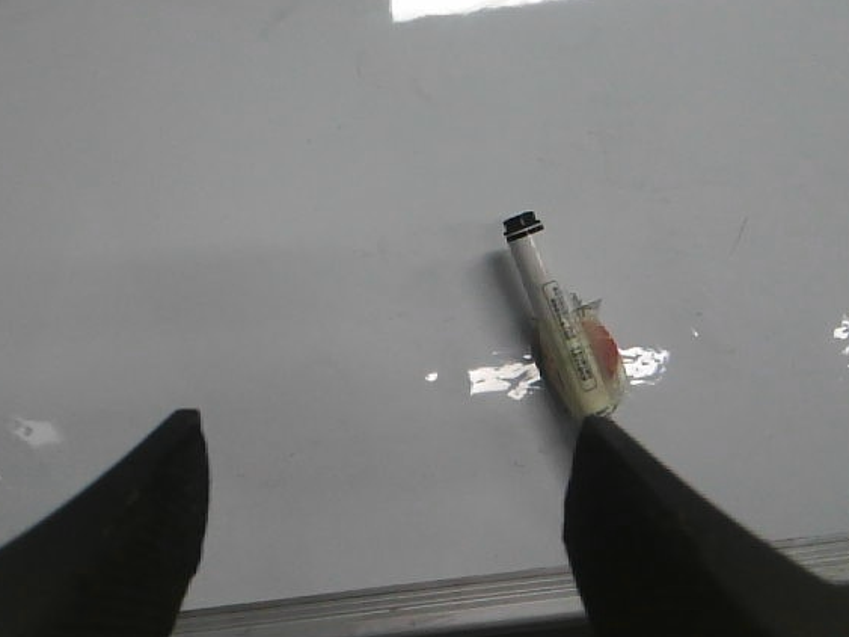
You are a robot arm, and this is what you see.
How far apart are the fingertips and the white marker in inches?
Approx. 7.4 in

